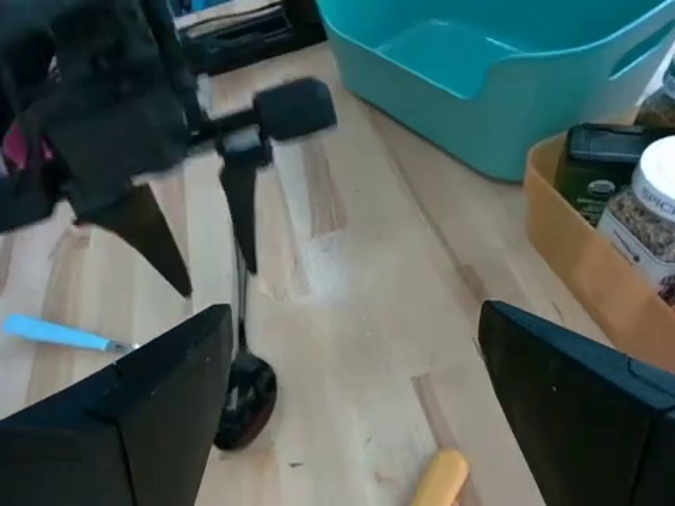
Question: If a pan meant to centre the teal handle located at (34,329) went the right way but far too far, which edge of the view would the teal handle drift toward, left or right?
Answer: Right

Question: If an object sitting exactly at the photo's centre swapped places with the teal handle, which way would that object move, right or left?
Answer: Left

